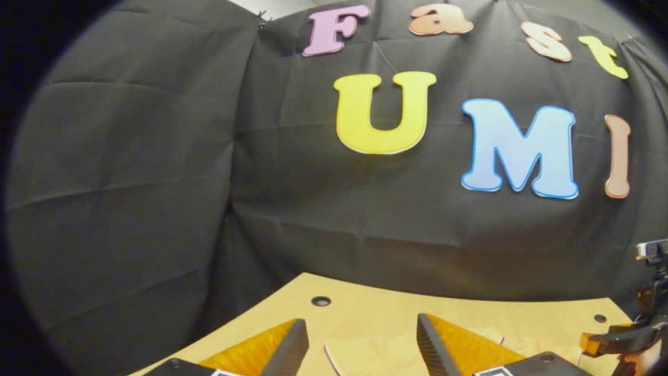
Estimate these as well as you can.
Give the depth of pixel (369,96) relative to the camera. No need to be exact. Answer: 77 centimetres
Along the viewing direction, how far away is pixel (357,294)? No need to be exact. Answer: 66 centimetres
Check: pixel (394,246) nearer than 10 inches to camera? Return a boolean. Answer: False
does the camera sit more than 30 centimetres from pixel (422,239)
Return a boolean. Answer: True
